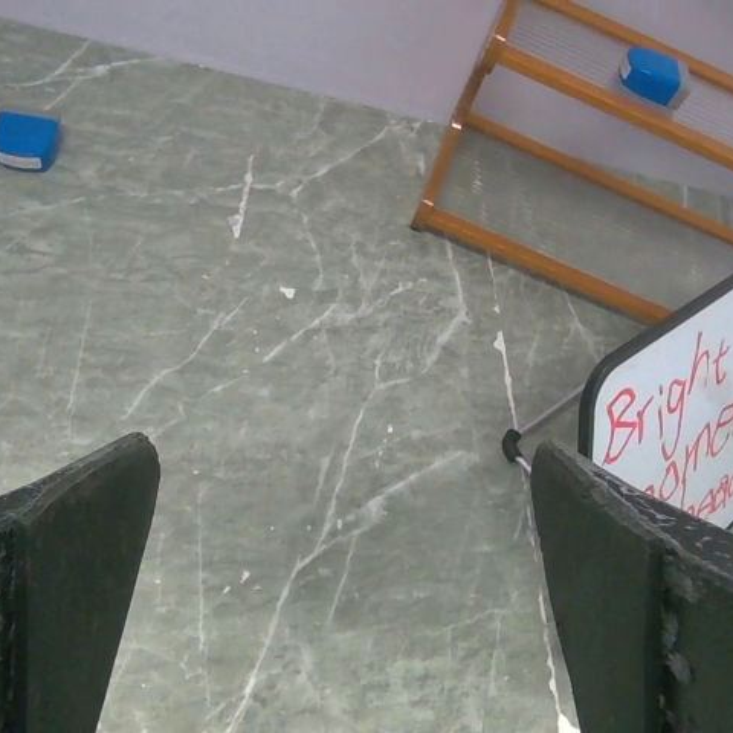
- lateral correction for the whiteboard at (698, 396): Right
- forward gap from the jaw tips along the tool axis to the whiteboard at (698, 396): 13.7 centimetres
